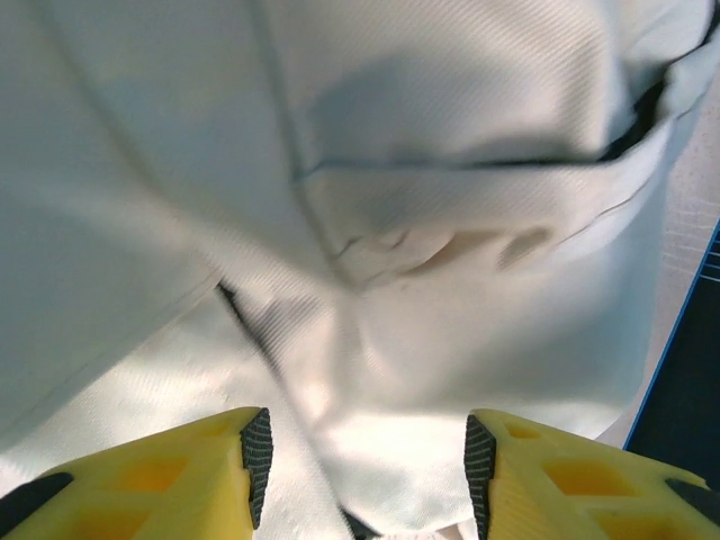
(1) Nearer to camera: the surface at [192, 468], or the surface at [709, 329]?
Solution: The surface at [192, 468].
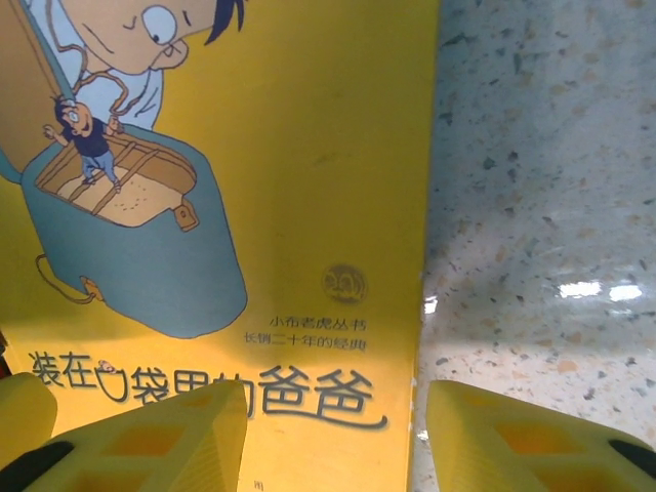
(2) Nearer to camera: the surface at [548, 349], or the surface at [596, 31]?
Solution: The surface at [596, 31].
